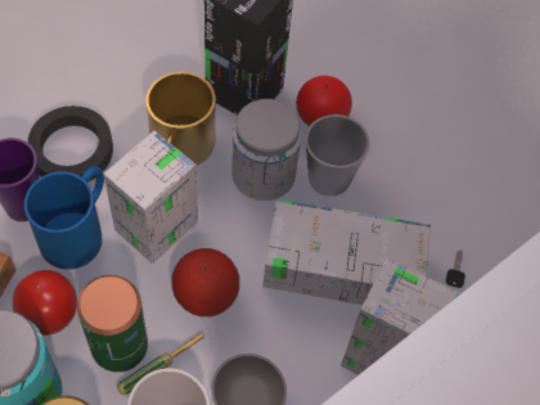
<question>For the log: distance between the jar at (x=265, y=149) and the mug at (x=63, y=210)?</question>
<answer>26.3 centimetres</answer>
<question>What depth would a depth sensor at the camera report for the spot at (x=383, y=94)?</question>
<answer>119.6 centimetres</answer>
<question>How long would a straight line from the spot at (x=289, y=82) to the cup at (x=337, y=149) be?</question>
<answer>13.6 centimetres</answer>
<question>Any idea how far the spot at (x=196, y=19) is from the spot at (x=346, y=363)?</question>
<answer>53.1 centimetres</answer>
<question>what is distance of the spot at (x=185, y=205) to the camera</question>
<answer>102.0 centimetres</answer>
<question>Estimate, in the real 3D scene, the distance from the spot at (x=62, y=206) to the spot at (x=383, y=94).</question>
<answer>44.6 centimetres</answer>
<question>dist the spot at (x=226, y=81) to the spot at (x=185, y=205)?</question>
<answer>18.8 centimetres</answer>
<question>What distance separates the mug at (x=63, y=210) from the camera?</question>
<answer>107.0 centimetres</answer>
